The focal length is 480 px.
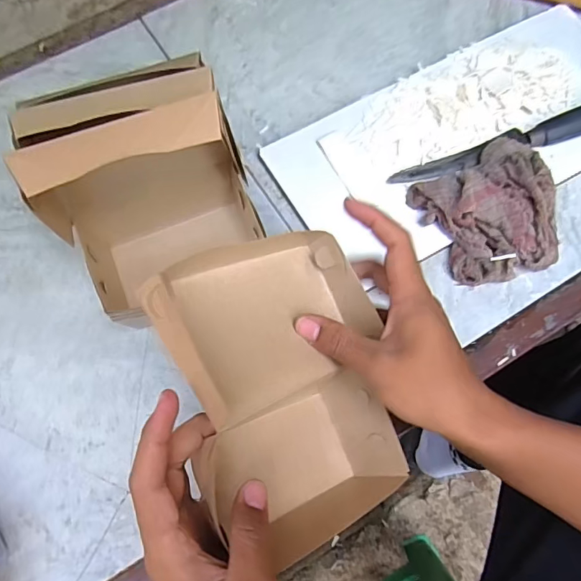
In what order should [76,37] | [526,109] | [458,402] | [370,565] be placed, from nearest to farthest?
1. [458,402]
2. [526,109]
3. [76,37]
4. [370,565]

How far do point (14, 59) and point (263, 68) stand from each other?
0.885 ft

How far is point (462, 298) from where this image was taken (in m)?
0.461

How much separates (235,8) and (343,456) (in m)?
0.508

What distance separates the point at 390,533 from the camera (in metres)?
0.921

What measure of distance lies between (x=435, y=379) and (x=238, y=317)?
0.130 meters

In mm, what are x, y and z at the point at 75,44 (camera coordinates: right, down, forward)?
(-231, -256, 581)

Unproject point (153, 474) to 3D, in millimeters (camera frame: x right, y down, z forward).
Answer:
(-70, 97, 238)

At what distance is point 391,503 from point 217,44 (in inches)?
33.05

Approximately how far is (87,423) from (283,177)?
0.299 m

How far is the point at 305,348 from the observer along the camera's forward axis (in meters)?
0.329

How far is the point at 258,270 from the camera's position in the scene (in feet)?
1.095

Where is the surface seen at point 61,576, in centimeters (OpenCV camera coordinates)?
(-18.6, 23.5, 36.5)

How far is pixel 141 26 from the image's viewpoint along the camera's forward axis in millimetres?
589

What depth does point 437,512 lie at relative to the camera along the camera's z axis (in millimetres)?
944

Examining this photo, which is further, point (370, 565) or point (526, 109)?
point (370, 565)

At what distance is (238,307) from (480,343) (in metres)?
0.251

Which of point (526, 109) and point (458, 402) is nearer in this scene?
point (458, 402)

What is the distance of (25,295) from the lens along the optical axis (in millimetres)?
465

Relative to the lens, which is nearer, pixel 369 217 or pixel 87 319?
pixel 369 217

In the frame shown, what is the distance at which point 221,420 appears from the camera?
0.262 meters

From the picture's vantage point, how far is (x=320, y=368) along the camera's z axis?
32.7cm

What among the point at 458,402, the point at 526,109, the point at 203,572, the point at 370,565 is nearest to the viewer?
the point at 203,572
